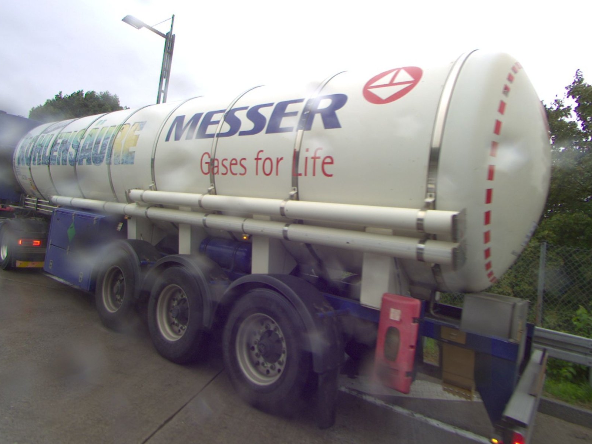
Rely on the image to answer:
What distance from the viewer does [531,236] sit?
3.02 m

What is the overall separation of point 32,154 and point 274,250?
263 inches

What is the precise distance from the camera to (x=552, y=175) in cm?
293

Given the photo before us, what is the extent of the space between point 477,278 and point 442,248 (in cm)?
68

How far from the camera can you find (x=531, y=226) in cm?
289

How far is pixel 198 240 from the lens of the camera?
437 centimetres

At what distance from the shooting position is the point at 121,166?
5312mm

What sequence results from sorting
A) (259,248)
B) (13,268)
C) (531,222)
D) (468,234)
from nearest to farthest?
(468,234), (531,222), (259,248), (13,268)

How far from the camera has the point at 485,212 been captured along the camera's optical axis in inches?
102

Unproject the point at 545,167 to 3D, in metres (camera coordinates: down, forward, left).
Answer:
(-0.40, 2.79, -1.90)

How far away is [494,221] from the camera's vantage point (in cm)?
263

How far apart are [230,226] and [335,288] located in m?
1.72

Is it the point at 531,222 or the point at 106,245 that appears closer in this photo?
the point at 531,222

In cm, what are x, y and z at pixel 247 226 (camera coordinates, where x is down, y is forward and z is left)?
(4, 360, 48)

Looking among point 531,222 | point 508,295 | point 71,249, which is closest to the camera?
point 531,222

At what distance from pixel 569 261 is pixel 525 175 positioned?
26.2ft

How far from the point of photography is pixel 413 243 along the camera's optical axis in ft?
8.94

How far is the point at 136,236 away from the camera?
5.25 metres

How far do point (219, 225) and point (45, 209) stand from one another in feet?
20.4

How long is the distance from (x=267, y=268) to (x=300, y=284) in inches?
53.8

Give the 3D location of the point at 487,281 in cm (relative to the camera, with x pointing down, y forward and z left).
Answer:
(47, 298, -156)

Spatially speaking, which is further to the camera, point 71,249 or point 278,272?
point 71,249

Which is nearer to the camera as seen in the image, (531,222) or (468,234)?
(468,234)
